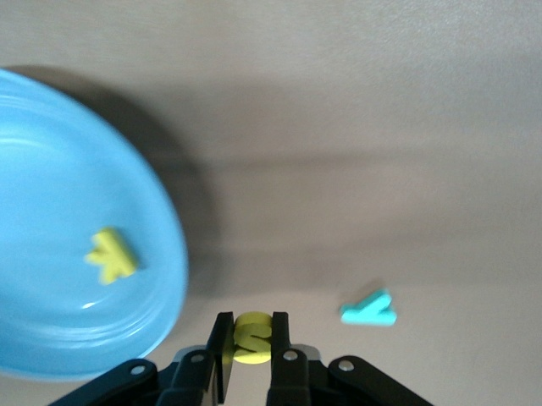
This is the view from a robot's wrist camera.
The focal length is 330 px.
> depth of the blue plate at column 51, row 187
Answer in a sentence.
Seen from the camera, the blue plate at column 51, row 187 lies at a depth of 18.7 cm.
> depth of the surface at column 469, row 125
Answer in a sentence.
Seen from the camera, the surface at column 469, row 125 lies at a depth of 16.9 cm.
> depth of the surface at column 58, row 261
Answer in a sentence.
Seen from the camera, the surface at column 58, row 261 lies at a depth of 20.7 cm.
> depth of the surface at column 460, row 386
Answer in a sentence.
Seen from the camera, the surface at column 460, row 386 lies at a depth of 24.6 cm.
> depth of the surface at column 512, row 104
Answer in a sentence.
Seen from the camera, the surface at column 512, row 104 lies at a depth of 16.4 cm.
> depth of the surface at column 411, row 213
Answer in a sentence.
Seen from the camera, the surface at column 411, row 213 lies at a depth of 19.0 cm.
